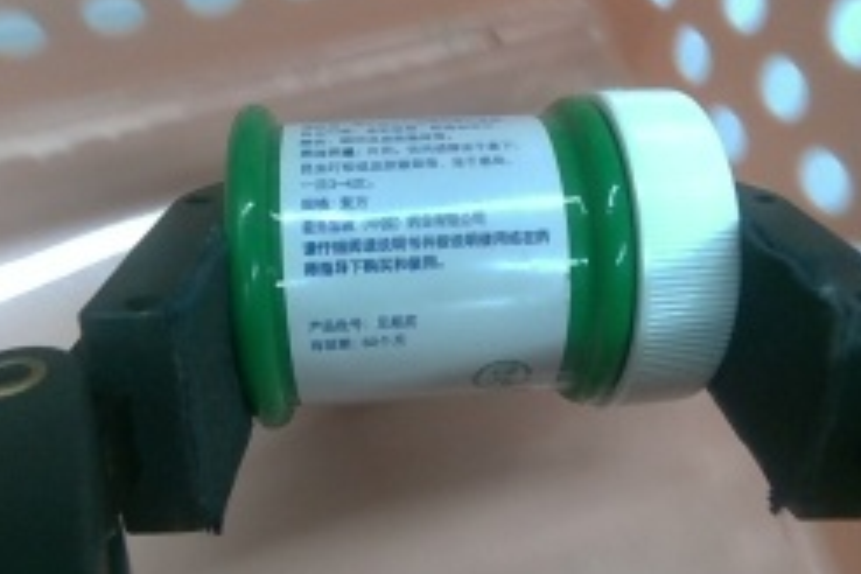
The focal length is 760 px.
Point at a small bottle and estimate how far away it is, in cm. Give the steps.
Position in the image: (474, 253)
Edges: (232, 268), (735, 234)
Span in pixels = sqrt((735 - 232)^2 + (268 - 234)^2) = 504 px
Actual span: about 5.8 cm
Distance from the camera = focal length * actual span / span in pixels = 760 * 5.8 / 504 = 8.7 cm
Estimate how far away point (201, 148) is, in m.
0.14
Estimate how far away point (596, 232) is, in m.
0.09
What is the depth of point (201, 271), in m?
0.08
